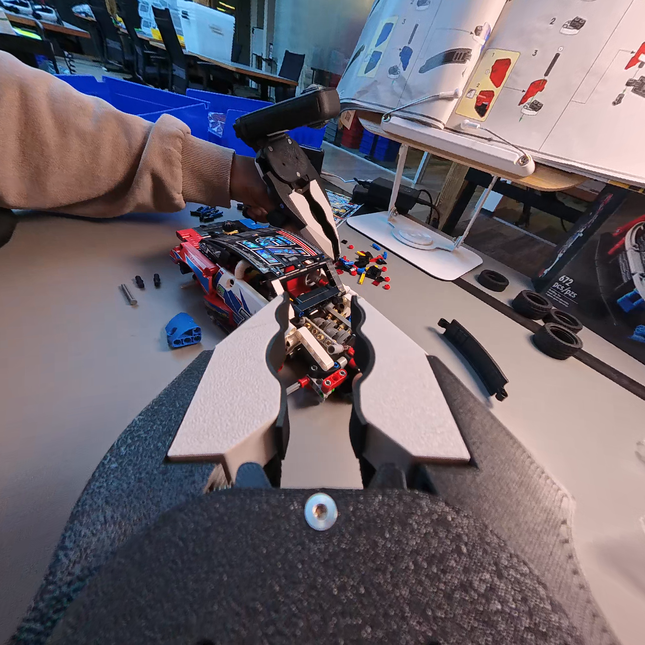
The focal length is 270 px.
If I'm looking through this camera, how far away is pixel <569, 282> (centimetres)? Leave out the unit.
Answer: 40
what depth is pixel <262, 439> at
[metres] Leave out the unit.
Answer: 0.07
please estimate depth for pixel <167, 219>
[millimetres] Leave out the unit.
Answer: 384
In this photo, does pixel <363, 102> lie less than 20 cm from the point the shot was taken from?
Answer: No.
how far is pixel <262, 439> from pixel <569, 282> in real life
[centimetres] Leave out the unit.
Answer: 51
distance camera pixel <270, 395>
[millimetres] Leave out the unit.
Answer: 77
